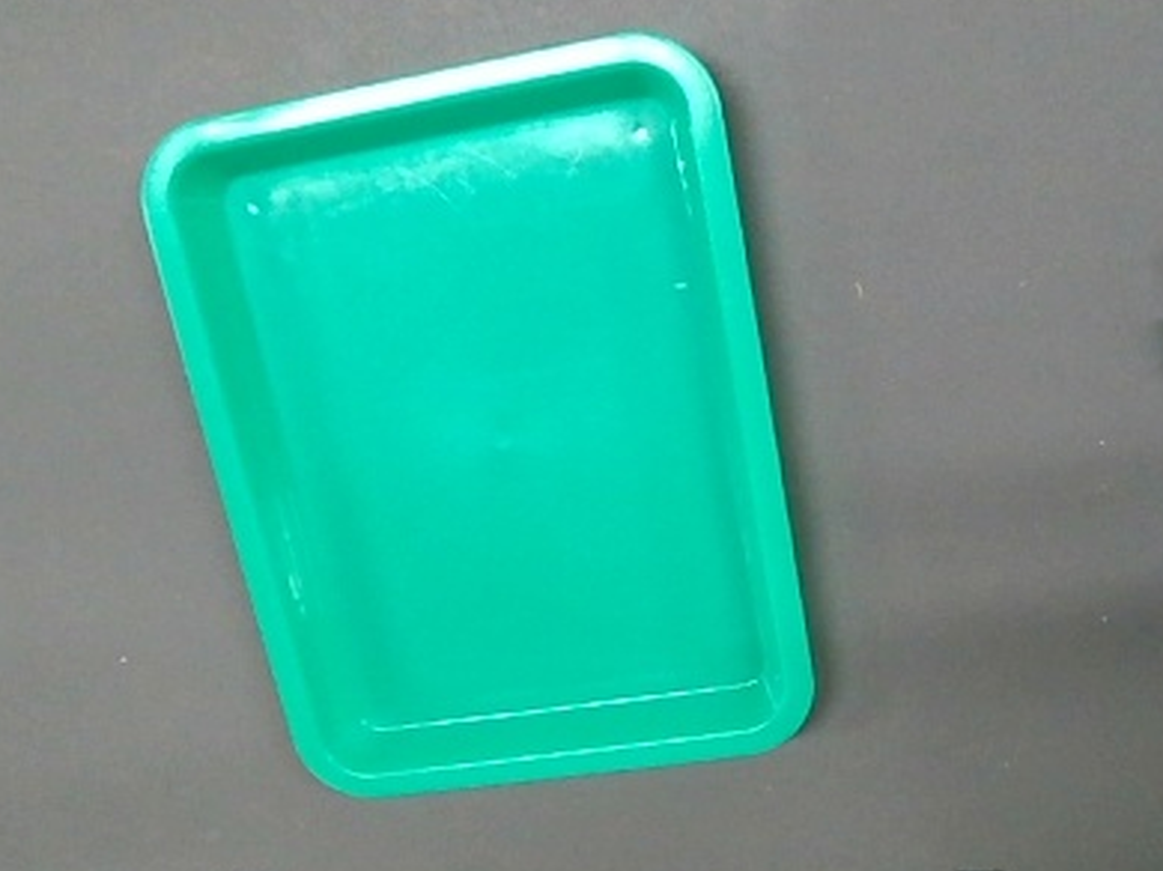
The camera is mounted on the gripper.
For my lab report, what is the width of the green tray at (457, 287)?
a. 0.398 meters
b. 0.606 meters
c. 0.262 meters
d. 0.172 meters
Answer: c. 0.262 meters
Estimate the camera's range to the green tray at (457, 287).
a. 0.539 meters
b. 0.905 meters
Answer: a. 0.539 meters
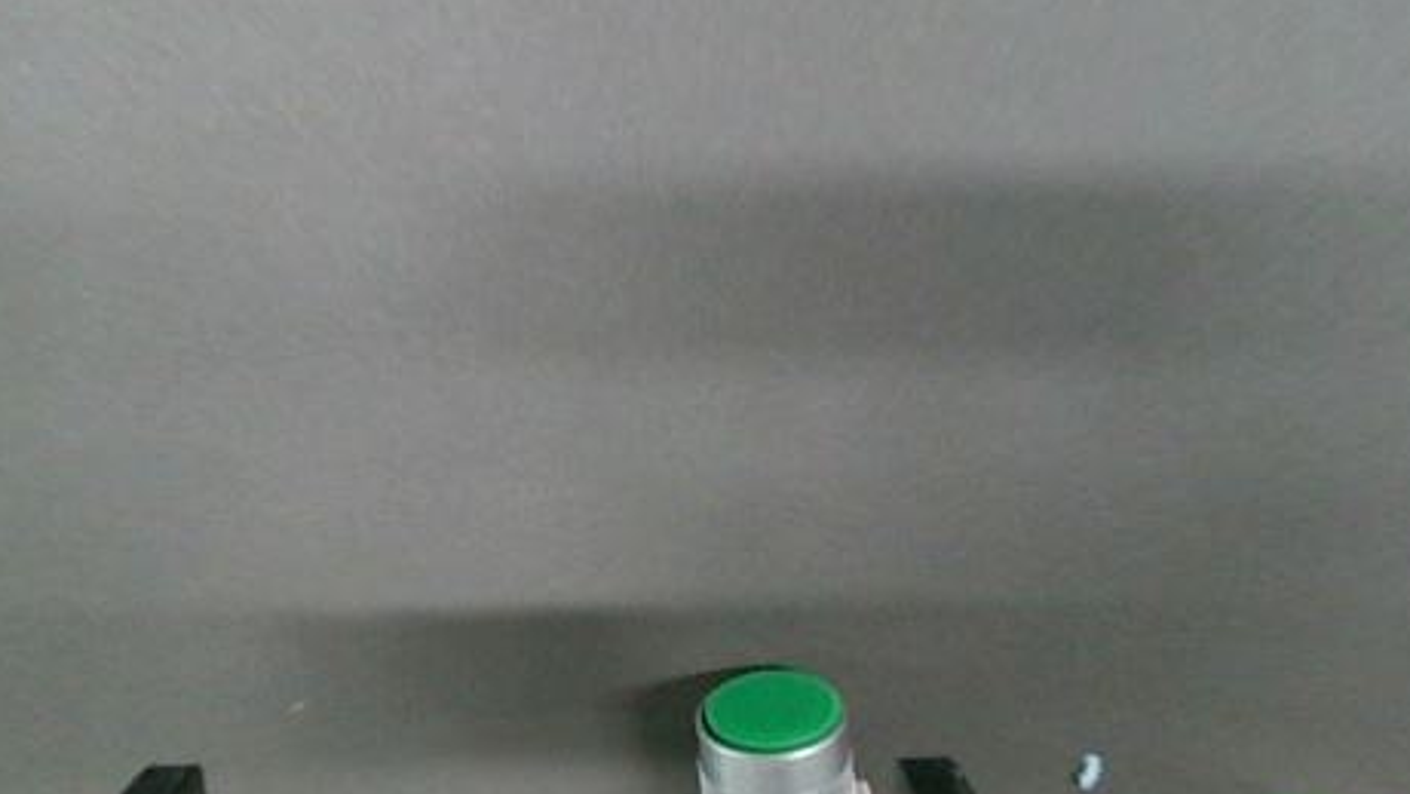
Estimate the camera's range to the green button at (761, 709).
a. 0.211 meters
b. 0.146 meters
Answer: a. 0.211 meters
